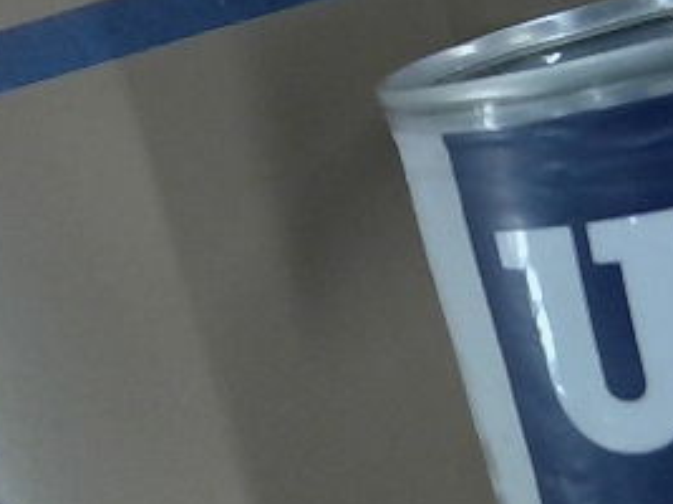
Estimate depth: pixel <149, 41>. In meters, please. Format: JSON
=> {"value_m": 0.198}
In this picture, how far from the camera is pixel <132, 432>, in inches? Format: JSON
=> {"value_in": 8.3}
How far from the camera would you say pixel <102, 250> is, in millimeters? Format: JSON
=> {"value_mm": 205}
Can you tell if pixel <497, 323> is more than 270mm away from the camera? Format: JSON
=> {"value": false}
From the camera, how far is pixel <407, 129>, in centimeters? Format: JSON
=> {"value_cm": 15.8}
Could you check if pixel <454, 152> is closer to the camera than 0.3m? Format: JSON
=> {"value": true}
